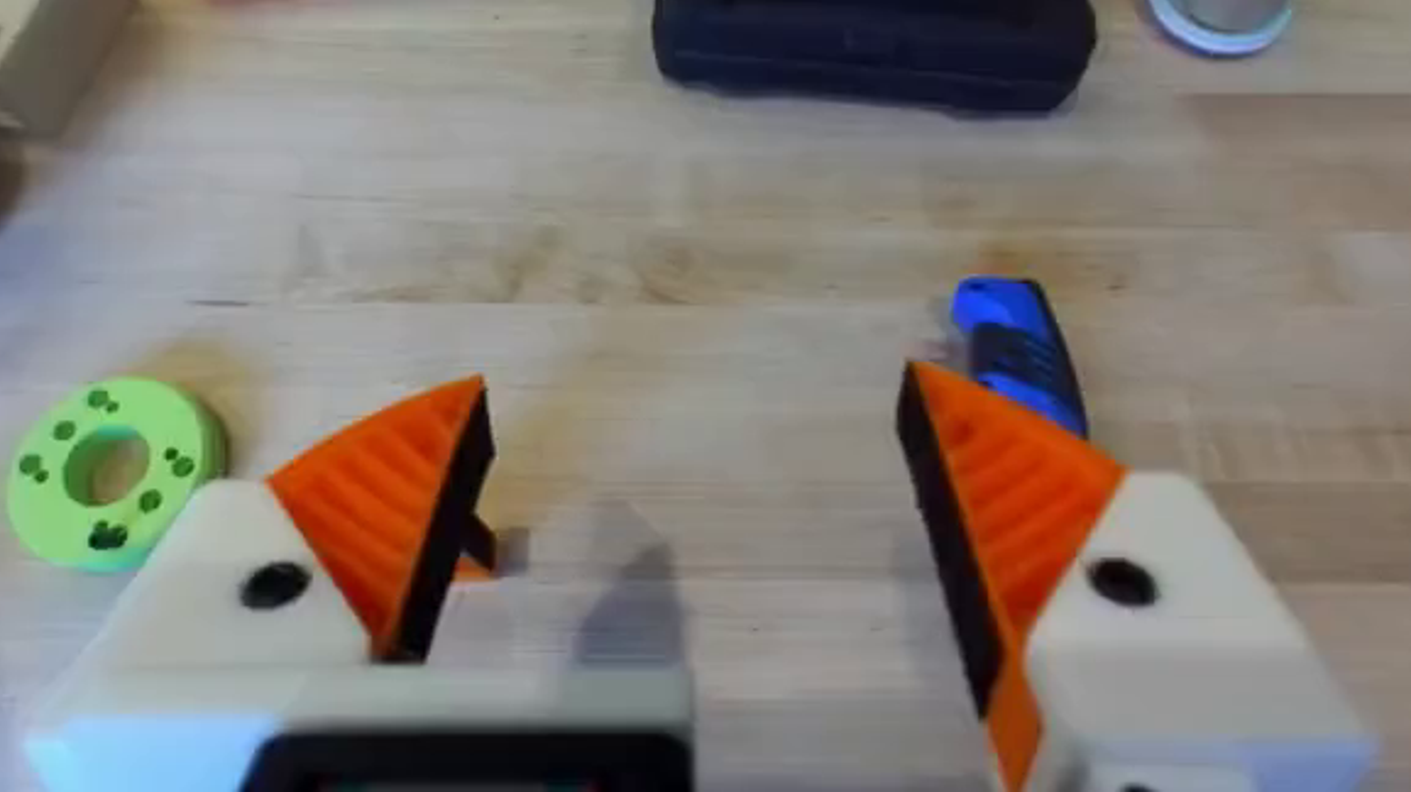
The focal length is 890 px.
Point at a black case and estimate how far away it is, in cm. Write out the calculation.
Pixel: (876, 1)
Endpoints: (656, 12), (1091, 12)
Size in pixels = 1091 - 656 = 435 px
True size ~ 22.3 cm
Depth = focal length * true size / size in pixels = 890 * 22.3 / 435 = 45.6 cm
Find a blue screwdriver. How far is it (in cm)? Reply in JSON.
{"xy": [1008, 353], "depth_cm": 40.7}
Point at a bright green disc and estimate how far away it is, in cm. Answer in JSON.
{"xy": [103, 473], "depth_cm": 41.5}
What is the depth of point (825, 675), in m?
0.38
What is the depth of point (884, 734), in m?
0.37
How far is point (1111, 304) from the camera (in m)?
0.46
